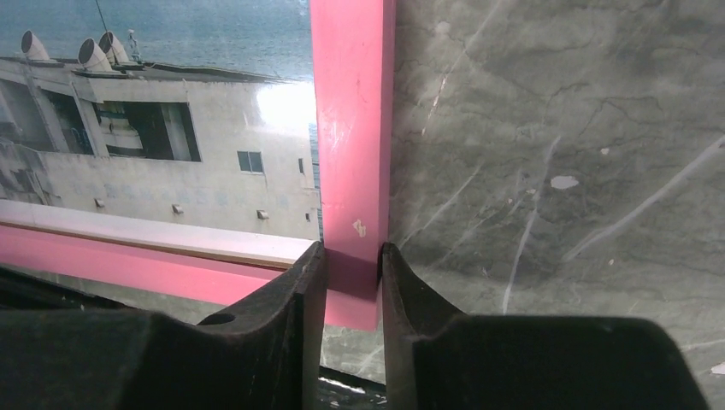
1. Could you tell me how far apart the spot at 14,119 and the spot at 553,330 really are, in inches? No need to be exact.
About 8 in
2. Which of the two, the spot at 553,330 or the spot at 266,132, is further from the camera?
The spot at 266,132
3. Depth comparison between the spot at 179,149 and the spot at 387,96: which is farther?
The spot at 179,149
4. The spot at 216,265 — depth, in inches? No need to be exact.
About 6 in
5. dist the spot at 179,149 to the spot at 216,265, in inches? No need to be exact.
About 2 in
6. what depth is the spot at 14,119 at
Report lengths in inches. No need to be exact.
About 6 in
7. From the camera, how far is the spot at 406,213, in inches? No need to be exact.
About 6 in
